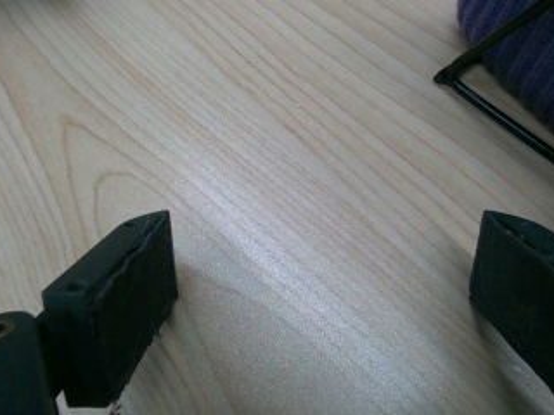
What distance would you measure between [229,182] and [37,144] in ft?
0.23

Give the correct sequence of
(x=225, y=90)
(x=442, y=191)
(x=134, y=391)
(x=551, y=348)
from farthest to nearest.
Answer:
(x=225, y=90)
(x=442, y=191)
(x=134, y=391)
(x=551, y=348)

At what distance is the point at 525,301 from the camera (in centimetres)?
6.9

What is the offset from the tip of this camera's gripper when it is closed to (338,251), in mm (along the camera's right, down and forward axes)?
(4, 6, -4)

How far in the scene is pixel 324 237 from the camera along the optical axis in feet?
0.36

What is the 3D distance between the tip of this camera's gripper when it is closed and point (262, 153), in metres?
0.03

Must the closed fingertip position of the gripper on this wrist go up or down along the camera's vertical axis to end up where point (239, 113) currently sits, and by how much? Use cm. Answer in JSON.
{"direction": "up", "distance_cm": 4.0}

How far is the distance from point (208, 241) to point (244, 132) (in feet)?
0.14

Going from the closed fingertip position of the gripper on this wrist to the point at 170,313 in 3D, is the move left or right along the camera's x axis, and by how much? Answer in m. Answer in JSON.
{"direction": "left", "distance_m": 0.042}

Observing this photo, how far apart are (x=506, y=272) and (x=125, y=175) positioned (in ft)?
0.36

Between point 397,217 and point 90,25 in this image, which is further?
point 90,25

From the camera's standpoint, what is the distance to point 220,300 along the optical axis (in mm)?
103

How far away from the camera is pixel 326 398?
0.09m

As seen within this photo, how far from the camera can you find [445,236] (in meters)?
0.11

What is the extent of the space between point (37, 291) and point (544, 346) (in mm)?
122

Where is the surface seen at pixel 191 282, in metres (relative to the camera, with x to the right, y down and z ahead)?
(-0.024, 0.021, 0.106)

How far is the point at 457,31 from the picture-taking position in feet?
0.49

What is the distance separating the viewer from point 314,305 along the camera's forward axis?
0.10 meters

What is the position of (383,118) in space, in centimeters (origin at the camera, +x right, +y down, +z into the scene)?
(3.8, -3.1, 13.1)

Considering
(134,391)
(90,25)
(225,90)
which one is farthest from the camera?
(90,25)

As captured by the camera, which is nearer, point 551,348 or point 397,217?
point 551,348

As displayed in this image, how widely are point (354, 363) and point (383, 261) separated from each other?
29 millimetres

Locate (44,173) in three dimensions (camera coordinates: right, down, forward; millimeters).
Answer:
(-77, -11, 127)

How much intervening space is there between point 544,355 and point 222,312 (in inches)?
2.85

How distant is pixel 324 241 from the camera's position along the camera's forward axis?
11.0 centimetres

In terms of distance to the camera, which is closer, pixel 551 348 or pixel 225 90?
pixel 551 348

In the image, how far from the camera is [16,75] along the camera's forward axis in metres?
0.15
